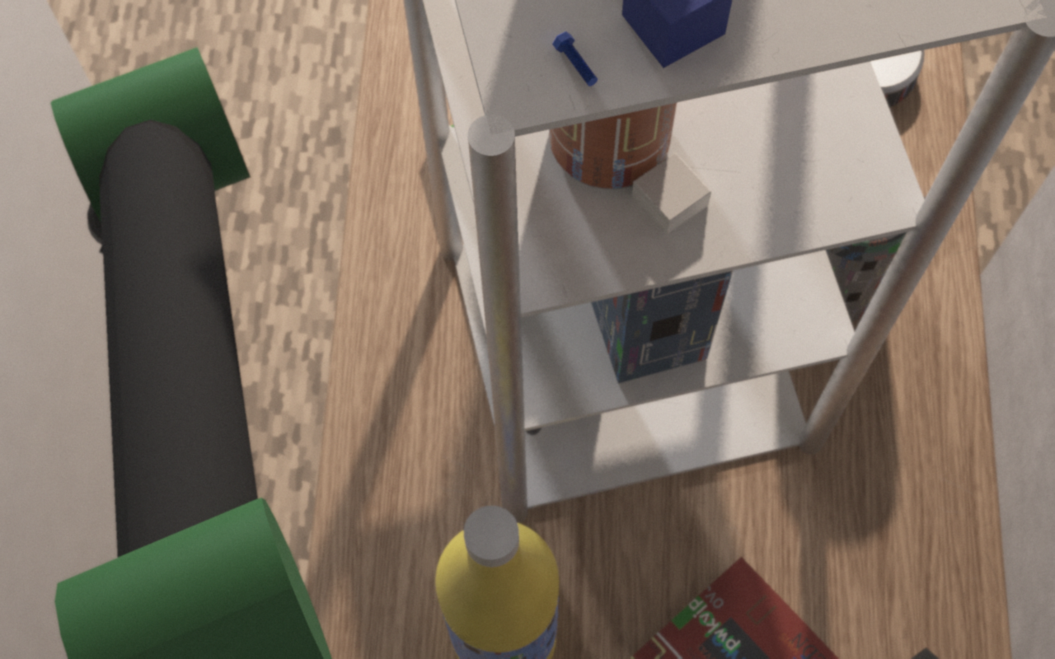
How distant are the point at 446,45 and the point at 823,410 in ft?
1.31

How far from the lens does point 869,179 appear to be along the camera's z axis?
0.77 meters

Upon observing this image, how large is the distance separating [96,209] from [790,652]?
22.87 inches

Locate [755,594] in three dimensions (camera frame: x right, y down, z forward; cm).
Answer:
(16.6, 19.3, 104.3)

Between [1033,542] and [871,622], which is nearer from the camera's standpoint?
[871,622]

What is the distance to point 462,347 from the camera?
44.89 inches

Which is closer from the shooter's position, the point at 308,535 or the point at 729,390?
the point at 729,390

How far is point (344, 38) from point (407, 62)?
98.5 cm

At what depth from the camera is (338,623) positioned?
3.466 ft

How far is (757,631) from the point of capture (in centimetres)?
103.3

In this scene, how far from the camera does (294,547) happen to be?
1.88m

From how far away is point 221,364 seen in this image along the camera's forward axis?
0.62 m

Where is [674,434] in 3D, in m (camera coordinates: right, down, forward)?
(0.113, 0.081, 1.105)

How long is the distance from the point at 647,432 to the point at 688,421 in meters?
0.03

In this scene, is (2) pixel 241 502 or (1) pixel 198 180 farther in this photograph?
(1) pixel 198 180

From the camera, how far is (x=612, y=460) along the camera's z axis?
109.7 cm

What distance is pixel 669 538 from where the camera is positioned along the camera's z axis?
1.08 meters
